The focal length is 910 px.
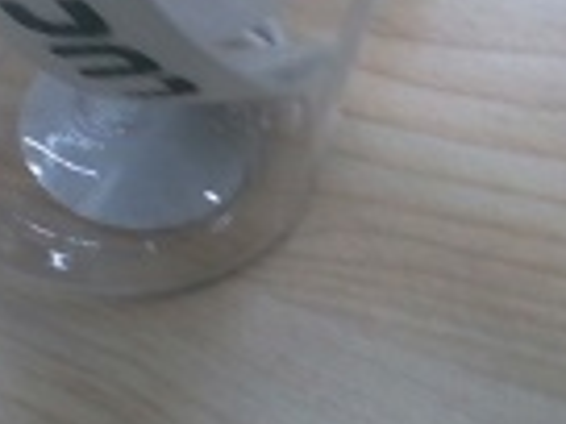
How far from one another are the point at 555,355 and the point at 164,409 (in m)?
0.058

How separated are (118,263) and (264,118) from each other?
3.6 centimetres

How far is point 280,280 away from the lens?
0.471 feet

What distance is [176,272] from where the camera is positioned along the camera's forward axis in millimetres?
140

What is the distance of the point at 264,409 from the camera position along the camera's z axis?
0.433ft

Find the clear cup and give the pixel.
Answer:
(122, 10)

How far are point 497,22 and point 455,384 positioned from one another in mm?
73

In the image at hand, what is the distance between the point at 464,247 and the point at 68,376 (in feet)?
0.214

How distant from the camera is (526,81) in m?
0.172

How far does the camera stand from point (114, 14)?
0.318 ft

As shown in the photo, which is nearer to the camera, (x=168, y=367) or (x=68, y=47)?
(x=68, y=47)

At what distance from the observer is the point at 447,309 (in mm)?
145

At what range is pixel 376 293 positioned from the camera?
0.474 ft

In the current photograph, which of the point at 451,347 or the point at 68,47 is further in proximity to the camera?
the point at 451,347

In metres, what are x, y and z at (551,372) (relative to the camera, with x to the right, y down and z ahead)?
(0.037, 0.023, 0.141)

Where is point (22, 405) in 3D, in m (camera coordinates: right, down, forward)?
(-0.038, 0.028, 0.127)

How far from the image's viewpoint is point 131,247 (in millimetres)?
141
